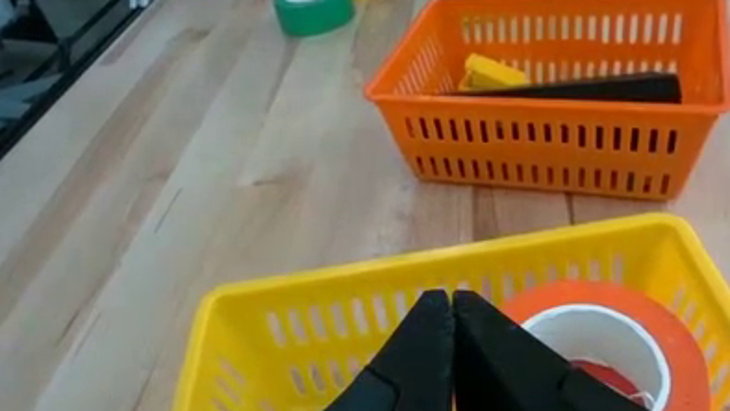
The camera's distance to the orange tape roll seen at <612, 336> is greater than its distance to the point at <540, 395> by 89 mm.
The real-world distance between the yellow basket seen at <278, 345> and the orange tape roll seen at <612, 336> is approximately 104 mm.
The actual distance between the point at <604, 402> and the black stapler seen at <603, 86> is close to 247 mm.
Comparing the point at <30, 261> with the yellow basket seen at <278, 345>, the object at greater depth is the point at <30, 261>.
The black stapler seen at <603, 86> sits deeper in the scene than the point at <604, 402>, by 218 mm.
